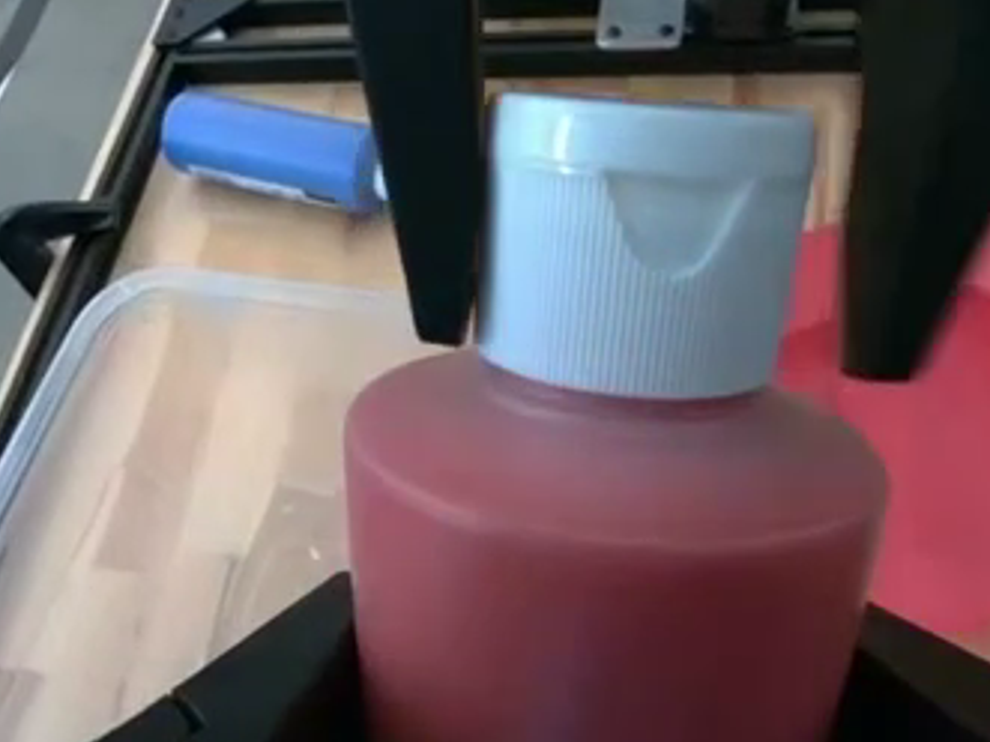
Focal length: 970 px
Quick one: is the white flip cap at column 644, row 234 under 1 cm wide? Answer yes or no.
no
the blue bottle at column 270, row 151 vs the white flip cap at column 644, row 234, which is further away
the blue bottle
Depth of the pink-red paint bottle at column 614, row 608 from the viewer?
7.0 cm
